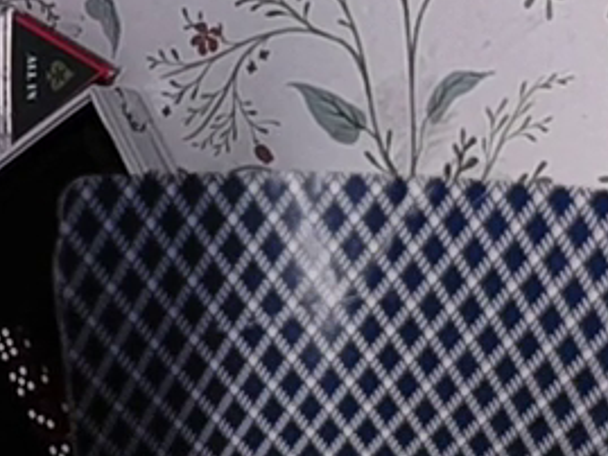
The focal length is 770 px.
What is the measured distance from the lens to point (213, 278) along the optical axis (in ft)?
0.252

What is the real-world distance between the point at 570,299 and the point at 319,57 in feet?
0.698

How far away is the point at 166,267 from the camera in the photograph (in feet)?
0.248

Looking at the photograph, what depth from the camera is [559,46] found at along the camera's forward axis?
24.4 centimetres

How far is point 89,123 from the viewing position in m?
0.271

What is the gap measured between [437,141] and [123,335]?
0.658ft

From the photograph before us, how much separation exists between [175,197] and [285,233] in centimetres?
1.1

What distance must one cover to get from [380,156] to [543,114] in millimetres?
59

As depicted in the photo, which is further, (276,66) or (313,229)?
(276,66)

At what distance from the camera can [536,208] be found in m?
0.072

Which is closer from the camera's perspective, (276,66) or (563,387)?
(563,387)

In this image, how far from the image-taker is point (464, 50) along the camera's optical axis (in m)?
0.255

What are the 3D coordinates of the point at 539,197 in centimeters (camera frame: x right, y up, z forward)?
(2.2, 0.3, 7.1)

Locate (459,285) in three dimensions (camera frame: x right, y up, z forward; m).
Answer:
(0.015, -0.006, 0.074)

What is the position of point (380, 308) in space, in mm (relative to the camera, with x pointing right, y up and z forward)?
(8, -8, 76)

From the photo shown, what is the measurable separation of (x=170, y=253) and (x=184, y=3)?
0.232 m

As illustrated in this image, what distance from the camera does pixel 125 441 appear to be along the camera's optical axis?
7.8 cm

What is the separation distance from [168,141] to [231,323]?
22.6 centimetres

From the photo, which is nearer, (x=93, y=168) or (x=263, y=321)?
(x=263, y=321)

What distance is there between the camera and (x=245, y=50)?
0.920 feet

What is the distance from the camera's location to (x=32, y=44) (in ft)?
1.009
